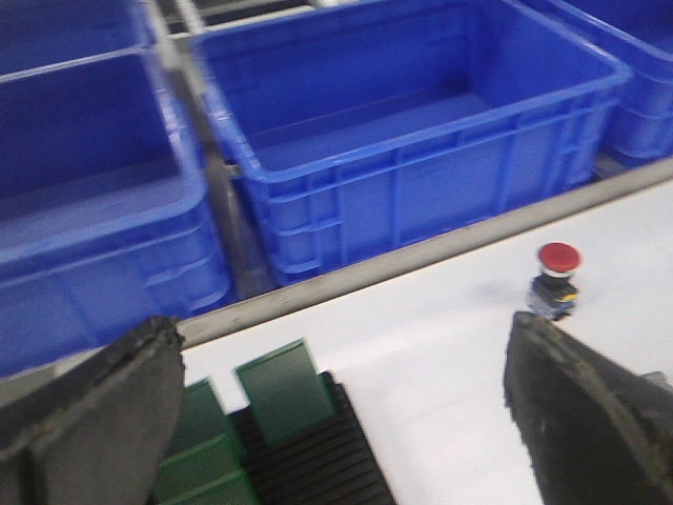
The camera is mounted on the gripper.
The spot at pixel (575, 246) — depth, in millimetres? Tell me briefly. Roughly 598 mm.
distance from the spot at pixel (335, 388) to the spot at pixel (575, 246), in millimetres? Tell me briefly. Roughly 337 mm.
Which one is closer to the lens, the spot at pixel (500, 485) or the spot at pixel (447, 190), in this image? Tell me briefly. The spot at pixel (500, 485) is closer to the camera.
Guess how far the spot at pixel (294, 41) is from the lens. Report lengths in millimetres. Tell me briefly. 701 mm.
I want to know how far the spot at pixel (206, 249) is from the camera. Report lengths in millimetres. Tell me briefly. Depth: 494 mm.
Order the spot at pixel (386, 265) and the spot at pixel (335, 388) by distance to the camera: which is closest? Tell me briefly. Pretty sure it's the spot at pixel (335, 388).
